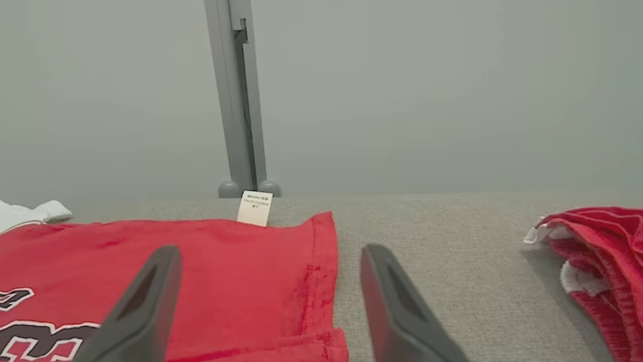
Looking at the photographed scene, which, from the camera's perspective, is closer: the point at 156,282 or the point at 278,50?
the point at 156,282

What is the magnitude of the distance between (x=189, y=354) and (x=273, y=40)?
55.6 centimetres

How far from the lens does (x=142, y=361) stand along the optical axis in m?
0.074

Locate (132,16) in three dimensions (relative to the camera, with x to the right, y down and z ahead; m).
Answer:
(-0.295, -0.256, 0.676)

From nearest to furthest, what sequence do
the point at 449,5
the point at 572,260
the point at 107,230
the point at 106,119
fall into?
the point at 572,260 → the point at 107,230 → the point at 449,5 → the point at 106,119

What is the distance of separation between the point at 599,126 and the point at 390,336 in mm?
775

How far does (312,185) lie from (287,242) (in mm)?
452

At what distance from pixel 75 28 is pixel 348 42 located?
43.2cm

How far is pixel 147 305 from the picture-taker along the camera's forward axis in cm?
8.1

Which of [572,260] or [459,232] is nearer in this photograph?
[572,260]

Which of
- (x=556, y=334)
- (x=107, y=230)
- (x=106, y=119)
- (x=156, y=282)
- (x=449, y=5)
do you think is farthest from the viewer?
(x=106, y=119)

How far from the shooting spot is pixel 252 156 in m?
0.785

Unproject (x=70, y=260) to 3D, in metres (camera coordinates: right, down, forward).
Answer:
(-0.199, 0.062, 0.326)

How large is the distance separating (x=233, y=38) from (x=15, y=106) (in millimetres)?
409

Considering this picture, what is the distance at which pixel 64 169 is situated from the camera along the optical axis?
0.775 metres

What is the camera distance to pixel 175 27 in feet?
2.243

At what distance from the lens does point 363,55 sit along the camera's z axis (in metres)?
0.696

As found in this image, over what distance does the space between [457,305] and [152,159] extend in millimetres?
630

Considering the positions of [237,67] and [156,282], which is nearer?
[156,282]

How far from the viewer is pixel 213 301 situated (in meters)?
0.274

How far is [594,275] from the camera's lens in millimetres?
307

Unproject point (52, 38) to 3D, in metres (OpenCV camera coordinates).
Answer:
(-0.437, -0.234, 0.685)

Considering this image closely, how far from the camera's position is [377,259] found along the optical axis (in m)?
0.100
